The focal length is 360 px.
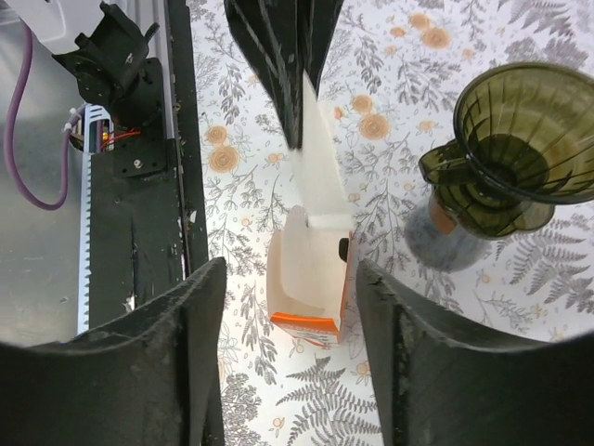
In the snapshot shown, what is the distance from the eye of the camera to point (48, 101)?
0.537m

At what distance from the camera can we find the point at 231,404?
0.370m

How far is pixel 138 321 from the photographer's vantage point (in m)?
0.085

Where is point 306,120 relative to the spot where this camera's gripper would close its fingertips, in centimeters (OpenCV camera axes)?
(0.8, -7.1, 3.9)

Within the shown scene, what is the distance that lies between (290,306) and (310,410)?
0.509 feet

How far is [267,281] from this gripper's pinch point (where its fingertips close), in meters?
0.137

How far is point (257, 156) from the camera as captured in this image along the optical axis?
18.74 inches

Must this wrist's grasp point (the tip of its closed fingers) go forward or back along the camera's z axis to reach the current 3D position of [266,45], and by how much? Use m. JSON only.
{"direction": "forward", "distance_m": 0.030}

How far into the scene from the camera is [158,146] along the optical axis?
18.95 inches

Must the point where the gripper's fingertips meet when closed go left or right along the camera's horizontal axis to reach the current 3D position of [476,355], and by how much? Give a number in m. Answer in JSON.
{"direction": "right", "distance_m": 0.028}

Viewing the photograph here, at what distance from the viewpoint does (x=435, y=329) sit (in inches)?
3.09

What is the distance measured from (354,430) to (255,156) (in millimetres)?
333

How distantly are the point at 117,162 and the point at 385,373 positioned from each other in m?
0.473

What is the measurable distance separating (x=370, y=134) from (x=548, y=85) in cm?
24.2

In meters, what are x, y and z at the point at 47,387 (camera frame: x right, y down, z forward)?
(-0.032, 0.021, 0.046)

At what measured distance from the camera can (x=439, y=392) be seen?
0.065 meters

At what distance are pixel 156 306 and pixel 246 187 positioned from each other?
1.220ft

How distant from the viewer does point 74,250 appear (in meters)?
0.443

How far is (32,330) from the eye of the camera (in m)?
0.410

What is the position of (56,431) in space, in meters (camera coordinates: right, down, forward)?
(-0.032, 0.028, 0.048)

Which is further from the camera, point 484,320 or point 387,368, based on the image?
point 484,320

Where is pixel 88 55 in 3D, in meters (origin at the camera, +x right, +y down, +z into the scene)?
(-0.210, -0.171, 0.365)

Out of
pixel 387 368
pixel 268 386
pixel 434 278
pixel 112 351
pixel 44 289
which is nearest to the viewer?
pixel 112 351

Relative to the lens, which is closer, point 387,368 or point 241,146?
point 387,368

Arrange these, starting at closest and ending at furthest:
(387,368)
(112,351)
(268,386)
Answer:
1. (112,351)
2. (387,368)
3. (268,386)

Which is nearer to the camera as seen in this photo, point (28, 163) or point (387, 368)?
point (387, 368)

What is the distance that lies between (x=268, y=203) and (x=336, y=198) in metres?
0.276
